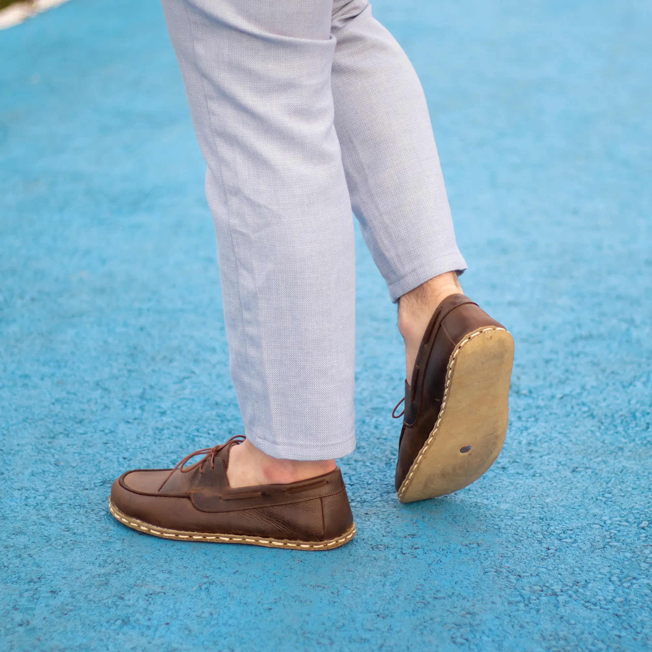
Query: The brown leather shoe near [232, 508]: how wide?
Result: ~0.12 meters.
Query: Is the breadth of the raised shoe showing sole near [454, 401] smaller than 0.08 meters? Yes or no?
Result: No.
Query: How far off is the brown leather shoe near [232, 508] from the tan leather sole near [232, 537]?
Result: ~0.03 meters.
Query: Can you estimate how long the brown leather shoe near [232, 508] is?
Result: ~0.28 meters.
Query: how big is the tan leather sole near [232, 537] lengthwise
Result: ~0.28 meters.
